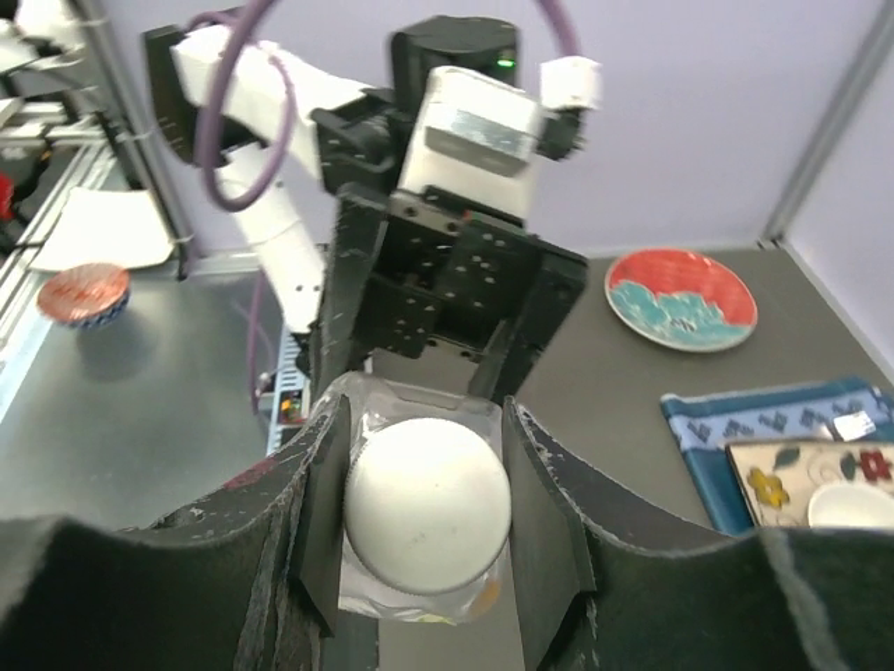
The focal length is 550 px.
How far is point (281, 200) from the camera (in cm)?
55.2
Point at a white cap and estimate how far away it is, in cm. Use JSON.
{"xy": [426, 492], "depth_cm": 11.6}
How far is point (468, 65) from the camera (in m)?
0.26
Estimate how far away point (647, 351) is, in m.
0.77
